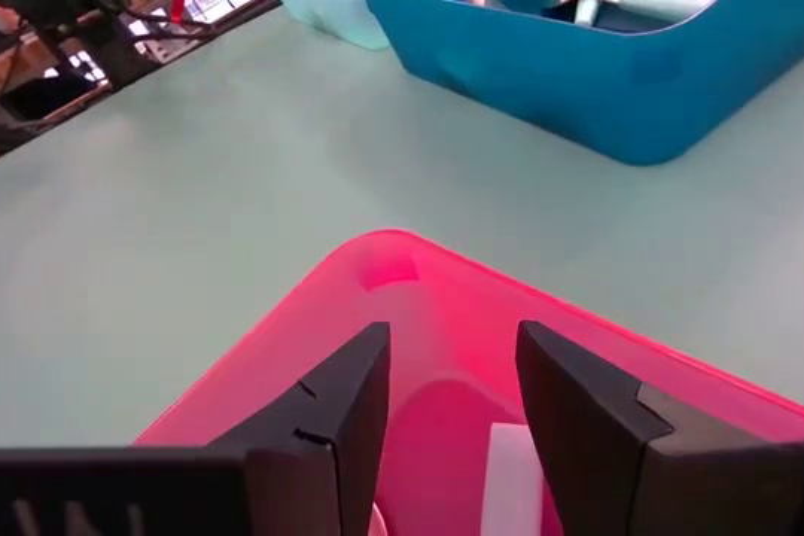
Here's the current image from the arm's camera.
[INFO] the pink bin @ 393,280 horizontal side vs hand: Left
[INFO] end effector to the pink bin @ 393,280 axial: 0.051 meters
